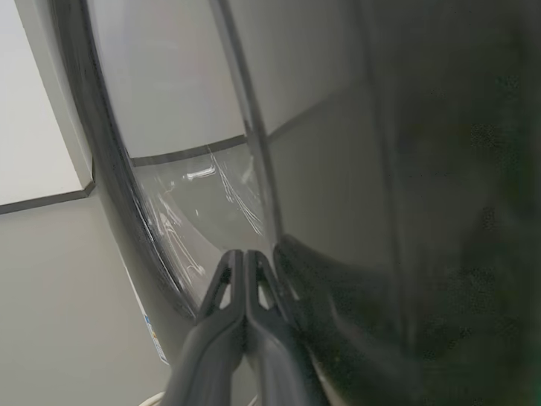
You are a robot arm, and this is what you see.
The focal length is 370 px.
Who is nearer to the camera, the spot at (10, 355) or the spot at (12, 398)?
the spot at (12, 398)

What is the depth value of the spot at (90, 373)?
61.5 cm

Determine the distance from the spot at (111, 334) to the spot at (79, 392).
13.2 cm

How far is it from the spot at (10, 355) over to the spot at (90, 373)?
20.2 cm

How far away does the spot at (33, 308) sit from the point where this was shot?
78.8 cm

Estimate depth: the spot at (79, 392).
58.0 cm

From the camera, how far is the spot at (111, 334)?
69.8 cm

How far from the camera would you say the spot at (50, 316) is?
76.0 cm

